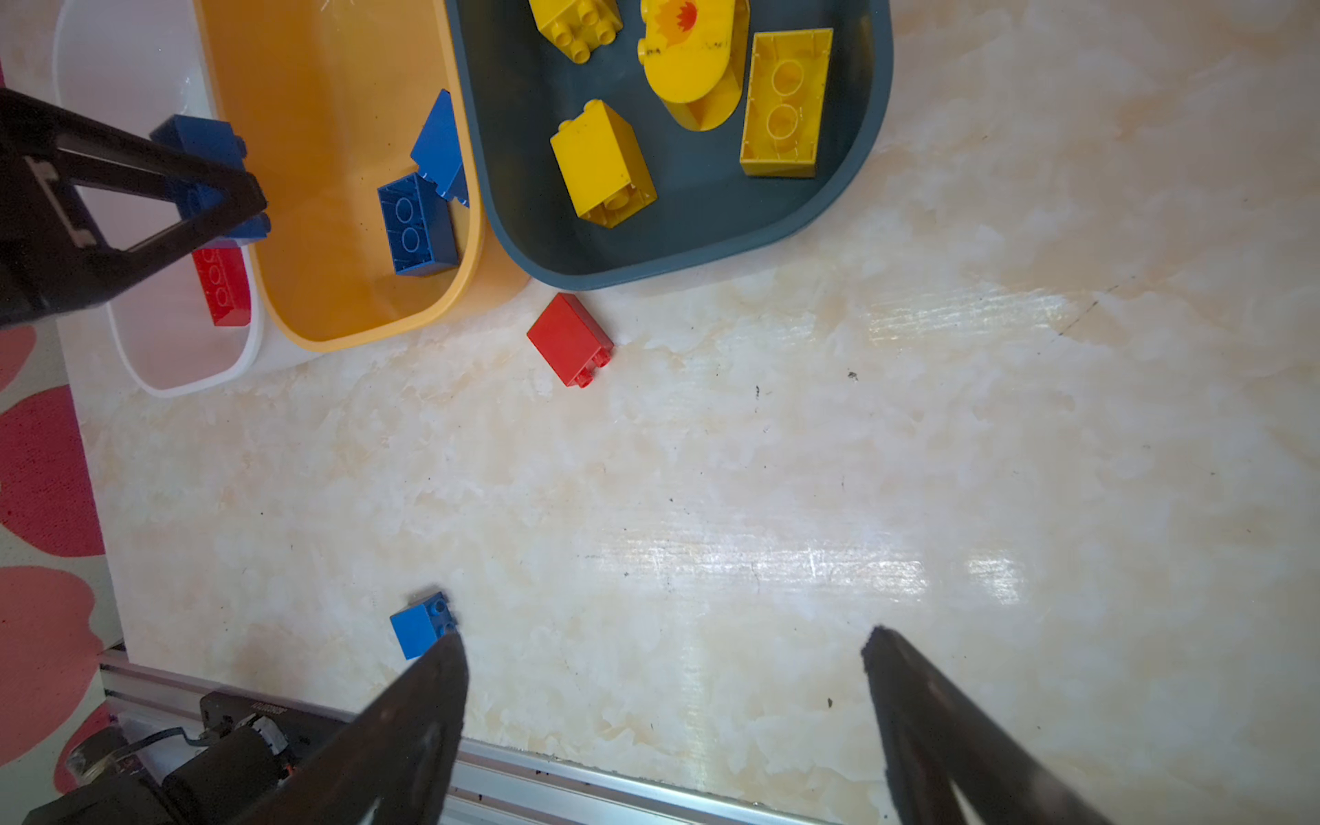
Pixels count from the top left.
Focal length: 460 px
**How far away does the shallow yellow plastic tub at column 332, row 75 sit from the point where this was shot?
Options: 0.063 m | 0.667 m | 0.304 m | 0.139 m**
0.304 m

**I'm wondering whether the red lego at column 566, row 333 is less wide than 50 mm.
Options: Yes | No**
Yes

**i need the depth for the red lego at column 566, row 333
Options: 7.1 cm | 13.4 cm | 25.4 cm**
25.4 cm

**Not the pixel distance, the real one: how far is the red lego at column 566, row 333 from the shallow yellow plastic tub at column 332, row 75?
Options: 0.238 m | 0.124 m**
0.238 m

